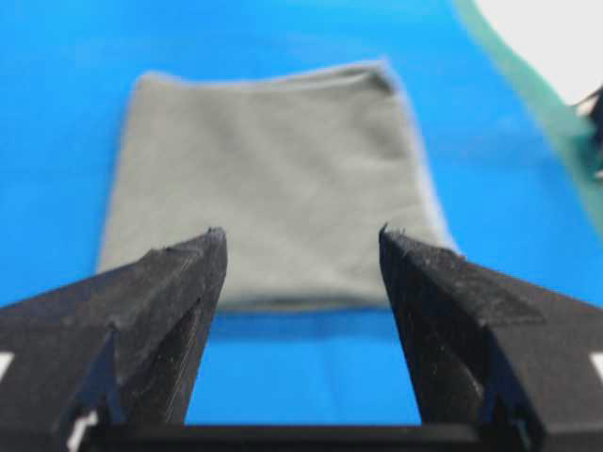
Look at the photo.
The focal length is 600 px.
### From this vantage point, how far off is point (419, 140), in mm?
Somewhere near 523 mm.

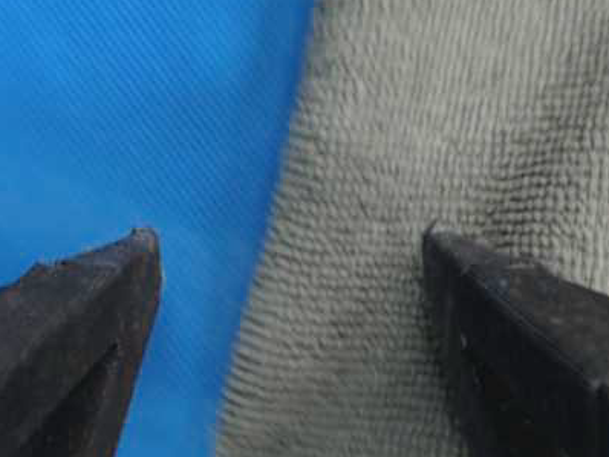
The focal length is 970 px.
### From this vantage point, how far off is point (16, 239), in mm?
Somewhere near 156 mm.

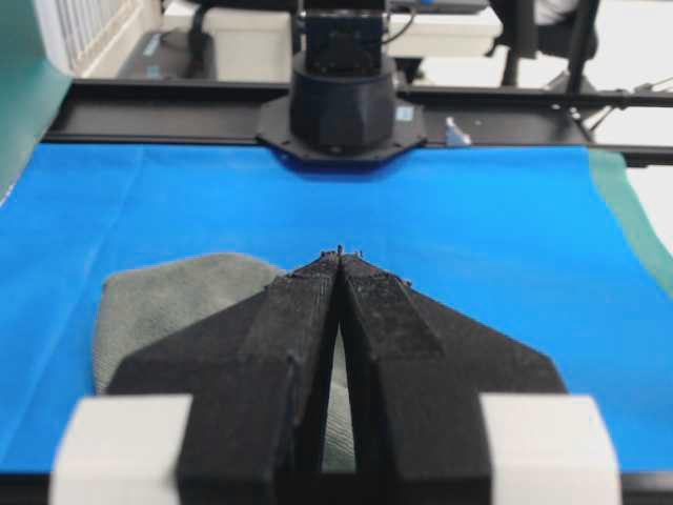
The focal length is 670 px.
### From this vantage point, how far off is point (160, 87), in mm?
Somewhere near 785 mm.

